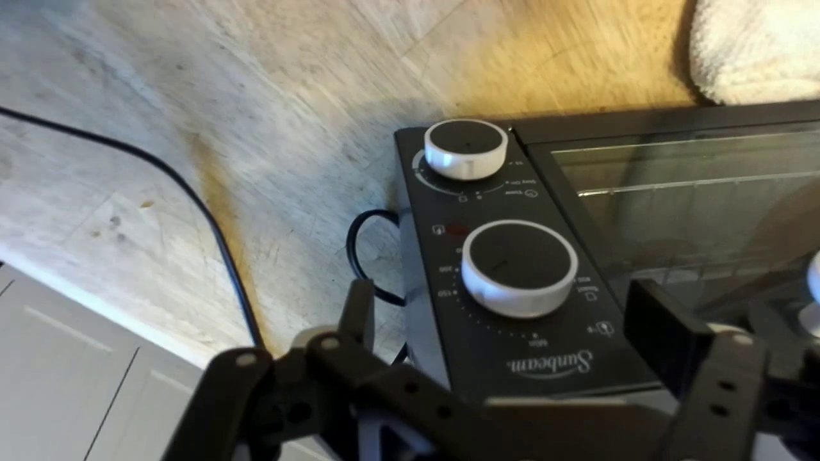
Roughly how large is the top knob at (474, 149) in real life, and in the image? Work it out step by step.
Actual span ≈ 4.1 cm
Edge pixels: (425, 149), (506, 149)
Span in the image = 506 - 425 = 81 px
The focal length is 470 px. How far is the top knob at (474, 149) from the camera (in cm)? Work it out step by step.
Depth = focal length · actual span / span in the image = 470 · 4.1 / 81 = 23.8 cm
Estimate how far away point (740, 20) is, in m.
0.280
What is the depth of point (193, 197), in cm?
30.8
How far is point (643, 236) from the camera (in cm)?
23.5
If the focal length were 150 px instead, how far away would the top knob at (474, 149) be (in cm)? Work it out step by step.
Depth = focal length · actual span / span in the image = 150 · 4.1 / 81 = 7.6 cm
